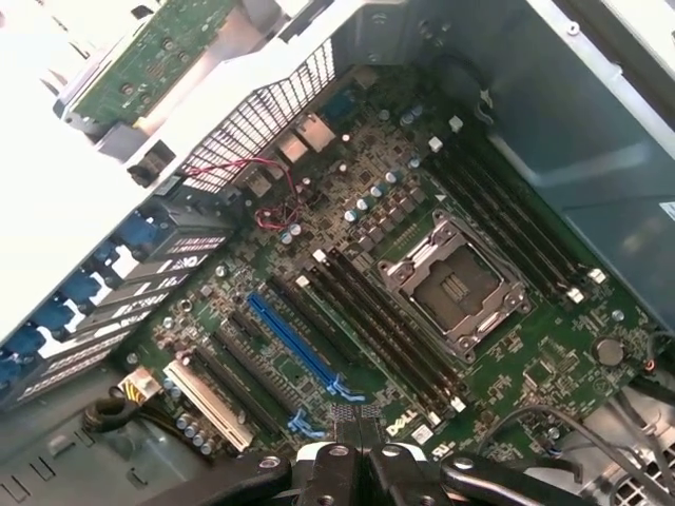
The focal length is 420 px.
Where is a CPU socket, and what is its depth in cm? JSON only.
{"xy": [454, 278], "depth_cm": 31.4}
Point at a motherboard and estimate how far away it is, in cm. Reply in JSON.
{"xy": [425, 294], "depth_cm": 31.5}
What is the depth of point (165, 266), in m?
0.253
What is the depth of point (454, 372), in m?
0.313
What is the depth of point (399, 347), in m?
0.319
